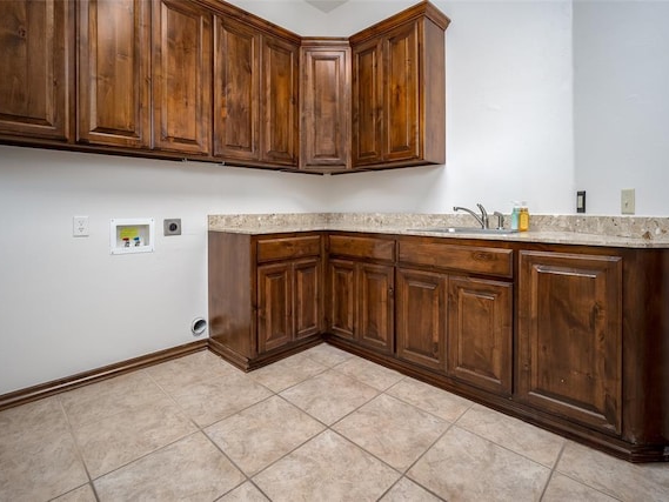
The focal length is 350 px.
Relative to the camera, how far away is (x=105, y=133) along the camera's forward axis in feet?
6.24

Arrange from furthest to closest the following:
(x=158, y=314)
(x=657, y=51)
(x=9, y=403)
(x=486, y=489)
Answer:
1. (x=158, y=314)
2. (x=9, y=403)
3. (x=657, y=51)
4. (x=486, y=489)

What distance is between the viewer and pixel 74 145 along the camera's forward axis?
1.85 metres

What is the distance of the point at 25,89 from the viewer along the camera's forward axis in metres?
1.67

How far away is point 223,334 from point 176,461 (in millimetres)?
1123

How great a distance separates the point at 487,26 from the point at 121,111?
232 centimetres

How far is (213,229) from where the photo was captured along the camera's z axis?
2.65m

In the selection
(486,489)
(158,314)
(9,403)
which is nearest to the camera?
(486,489)

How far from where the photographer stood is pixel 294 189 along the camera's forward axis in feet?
10.6

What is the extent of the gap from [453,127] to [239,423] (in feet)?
7.61

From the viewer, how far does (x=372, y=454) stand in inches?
58.1

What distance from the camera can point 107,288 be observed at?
2.22 metres

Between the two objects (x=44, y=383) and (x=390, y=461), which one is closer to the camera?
(x=390, y=461)

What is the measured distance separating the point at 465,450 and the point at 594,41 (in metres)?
2.15

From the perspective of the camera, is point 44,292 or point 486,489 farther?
point 44,292

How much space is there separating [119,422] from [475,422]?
1.74 m

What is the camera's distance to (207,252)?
2690 millimetres

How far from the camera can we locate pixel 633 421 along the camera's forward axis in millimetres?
1386

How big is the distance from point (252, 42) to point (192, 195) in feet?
3.81

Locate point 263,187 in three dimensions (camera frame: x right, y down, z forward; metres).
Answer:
(-0.59, -0.54, 2.99)

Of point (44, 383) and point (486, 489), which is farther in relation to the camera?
point (44, 383)

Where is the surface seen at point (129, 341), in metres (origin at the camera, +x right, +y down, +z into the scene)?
(-1.33, 0.59, 2.32)

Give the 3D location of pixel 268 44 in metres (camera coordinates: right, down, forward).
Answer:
(-0.48, -1.52, 2.59)
